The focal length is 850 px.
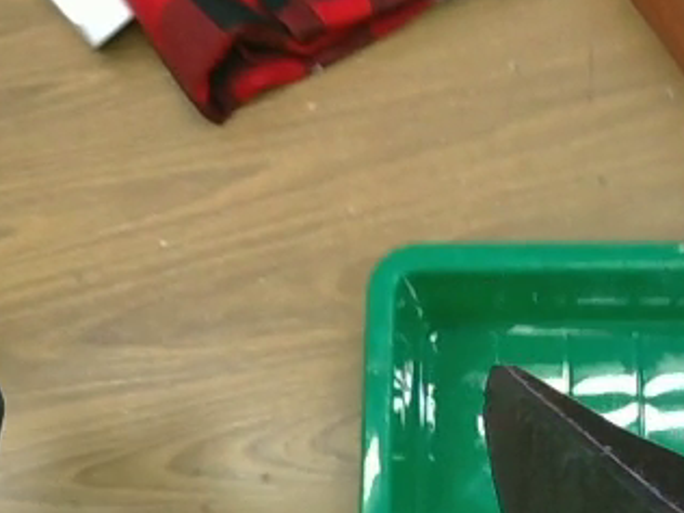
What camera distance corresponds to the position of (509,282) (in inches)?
12.90

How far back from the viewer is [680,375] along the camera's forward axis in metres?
0.350

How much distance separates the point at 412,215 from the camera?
0.394 m

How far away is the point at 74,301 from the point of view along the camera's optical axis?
1.335 feet

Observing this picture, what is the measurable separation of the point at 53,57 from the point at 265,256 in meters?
0.174

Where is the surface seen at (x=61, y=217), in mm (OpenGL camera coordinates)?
(-143, 20, -423)

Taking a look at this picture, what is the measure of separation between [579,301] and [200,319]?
0.168 metres

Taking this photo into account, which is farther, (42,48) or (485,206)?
(42,48)

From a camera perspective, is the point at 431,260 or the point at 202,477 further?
the point at 202,477

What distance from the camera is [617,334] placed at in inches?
14.15

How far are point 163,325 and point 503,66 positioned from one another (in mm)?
202

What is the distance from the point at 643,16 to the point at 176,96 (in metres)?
0.228

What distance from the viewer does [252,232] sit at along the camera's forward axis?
0.403 metres

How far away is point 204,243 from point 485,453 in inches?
6.35

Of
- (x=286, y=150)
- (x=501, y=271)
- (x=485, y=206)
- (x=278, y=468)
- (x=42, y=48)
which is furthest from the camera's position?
(x=42, y=48)

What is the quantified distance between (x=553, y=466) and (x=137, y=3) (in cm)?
36.3

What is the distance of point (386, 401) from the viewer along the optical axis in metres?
0.305

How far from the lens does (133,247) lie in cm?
41.1

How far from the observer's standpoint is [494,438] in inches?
5.74

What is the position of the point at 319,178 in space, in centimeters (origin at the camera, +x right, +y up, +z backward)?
(-1.1, 3.7, -40.7)

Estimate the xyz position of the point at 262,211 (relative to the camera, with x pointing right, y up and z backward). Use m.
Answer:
(-0.038, 0.022, -0.406)

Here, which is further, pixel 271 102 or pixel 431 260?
pixel 271 102

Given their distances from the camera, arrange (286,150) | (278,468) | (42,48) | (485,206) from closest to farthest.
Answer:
1. (278,468)
2. (485,206)
3. (286,150)
4. (42,48)
